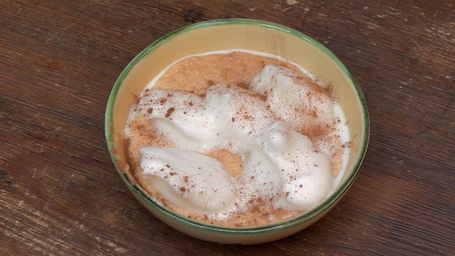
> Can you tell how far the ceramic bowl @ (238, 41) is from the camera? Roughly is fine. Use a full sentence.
Relative to the camera, the ceramic bowl @ (238, 41) sits at a depth of 51 cm.
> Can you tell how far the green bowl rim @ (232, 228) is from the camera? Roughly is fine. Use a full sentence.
Relative to the camera, the green bowl rim @ (232, 228) sits at a depth of 41 cm.
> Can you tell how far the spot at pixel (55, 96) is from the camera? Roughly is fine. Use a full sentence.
Relative to the camera, the spot at pixel (55, 96) sits at a depth of 53 cm.
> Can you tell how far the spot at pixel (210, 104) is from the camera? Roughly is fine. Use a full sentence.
Relative to the camera, the spot at pixel (210, 104) sits at a depth of 47 cm.
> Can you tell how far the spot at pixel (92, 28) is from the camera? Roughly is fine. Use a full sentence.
Relative to the camera, the spot at pixel (92, 28) sits at a depth of 57 cm.
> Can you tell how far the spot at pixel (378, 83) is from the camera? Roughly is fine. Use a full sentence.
Relative to the camera, the spot at pixel (378, 83) sits at a depth of 54 cm.
